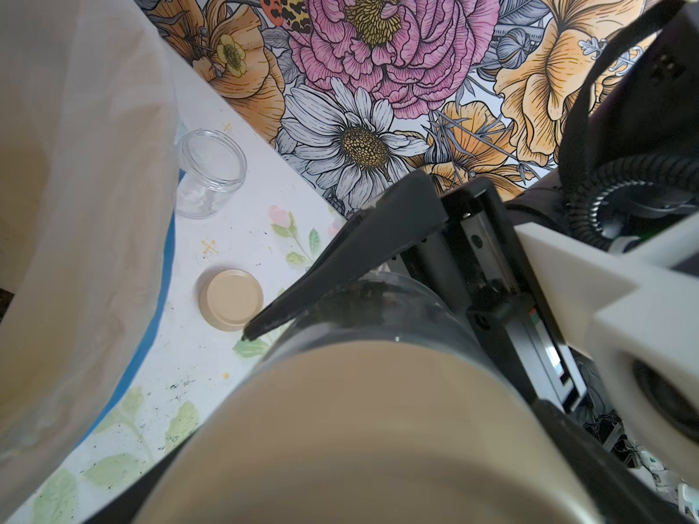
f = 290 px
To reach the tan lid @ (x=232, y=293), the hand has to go left.
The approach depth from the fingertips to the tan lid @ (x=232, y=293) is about 29 centimetres.
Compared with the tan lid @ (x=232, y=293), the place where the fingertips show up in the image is lower.
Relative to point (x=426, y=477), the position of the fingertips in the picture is higher.
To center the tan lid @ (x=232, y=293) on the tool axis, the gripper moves 23 centimetres to the left and 15 centimetres down.
